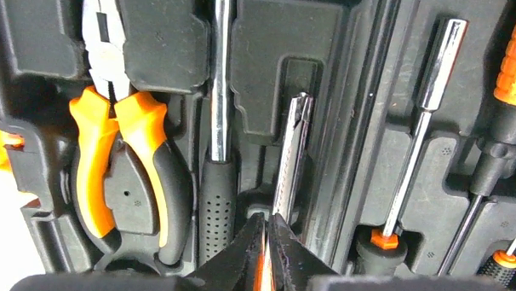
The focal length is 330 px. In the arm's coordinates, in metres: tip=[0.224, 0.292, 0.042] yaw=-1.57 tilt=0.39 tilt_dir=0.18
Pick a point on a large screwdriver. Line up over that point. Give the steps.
Large screwdriver: pixel (515, 90)
Spot straight below the gripper: (270, 194)
Gap right in the picture ≈ 0.093 m
Gap up in the picture ≈ 0.057 m
Picture right, in the arm's axes = (cos(yaw), sin(yaw)) = (cos(-1.57), sin(-1.57)) = (0.001, -1.000)
Picture up, in the arm's axes = (-sin(yaw), cos(yaw)) = (1.000, 0.001)
Move = gap right * picture right + gap up * picture up = 0.093 * (0.001, -1.000) + 0.057 * (1.000, 0.001) = (0.057, -0.093) m
Goal = tip + move = (0.224, 0.292) + (0.057, -0.093) = (0.281, 0.199) m
Length of the move = sqrt(0.057^2 + (-0.093)^2) = 0.109 m
Lined up already (within 0.02 m)? 0.109 >= 0.02, so no
